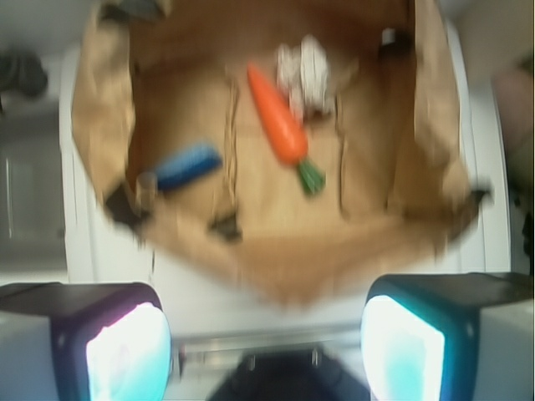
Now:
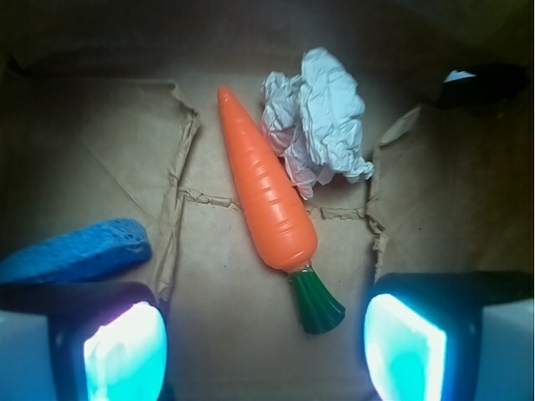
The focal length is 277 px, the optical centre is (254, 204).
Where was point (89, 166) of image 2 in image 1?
[183, 120]
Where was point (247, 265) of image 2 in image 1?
[272, 165]
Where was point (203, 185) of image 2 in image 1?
[245, 122]
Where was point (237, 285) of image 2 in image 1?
[268, 175]
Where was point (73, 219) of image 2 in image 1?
[179, 149]
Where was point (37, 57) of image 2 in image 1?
[146, 62]
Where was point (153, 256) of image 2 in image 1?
[224, 162]
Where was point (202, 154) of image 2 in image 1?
[242, 107]
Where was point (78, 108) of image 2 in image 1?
[171, 89]
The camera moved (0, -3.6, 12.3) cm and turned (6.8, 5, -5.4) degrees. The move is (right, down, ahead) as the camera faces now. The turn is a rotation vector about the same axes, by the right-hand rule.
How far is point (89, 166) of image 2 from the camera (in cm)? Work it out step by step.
Same point in image 1: (183, 120)
Lens distortion: small
With the camera's turn undone = (183, 120) rotated by (-6.8, -5, 5.4) degrees = (166, 146)
Shift in x = 166 - 89 = 77 px
Pixels from centre = 166 - 254 = -88 px
Depth = (focal length · move right - pixels from centre · move ahead) / shift = (277 · 0 - (-88) · 12.3) / 77 = (0 - (-1082.4)) / 77 = 1082.4 / 77 = 14.1 cm
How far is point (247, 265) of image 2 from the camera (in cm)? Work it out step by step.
Same point in image 1: (272, 165)
Lens distortion: small
With the camera's turn undone = (272, 165) rotated by (-6.8, -5, 5.4) degrees = (250, 199)
Shift in y = 199 - 265 = -66 px
Pixels from centre = 199 - 204 = -5 px
Depth = (focal length · move down - pixels from centre · move ahead) / shift = (277 · (-3.6) - (-5) · 12.3) / (-66) = (-997.2 - (-61.5)) / (-66) = -935.7 / (-66) = 14.2 cm
